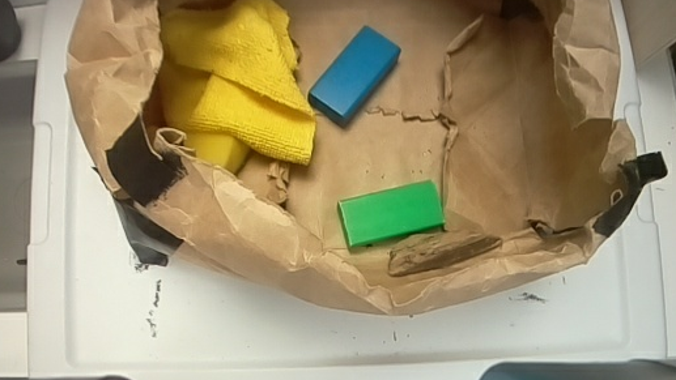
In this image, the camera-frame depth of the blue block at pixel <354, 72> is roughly 27.0 centimetres.
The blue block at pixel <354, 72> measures 3.2 centimetres across.
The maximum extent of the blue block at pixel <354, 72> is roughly 6.4 centimetres.
